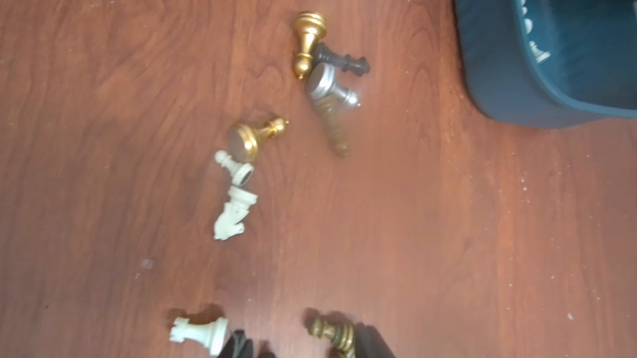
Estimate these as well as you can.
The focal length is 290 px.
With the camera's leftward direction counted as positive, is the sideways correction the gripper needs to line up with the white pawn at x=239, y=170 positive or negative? Positive
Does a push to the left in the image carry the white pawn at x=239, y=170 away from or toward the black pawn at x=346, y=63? Away from
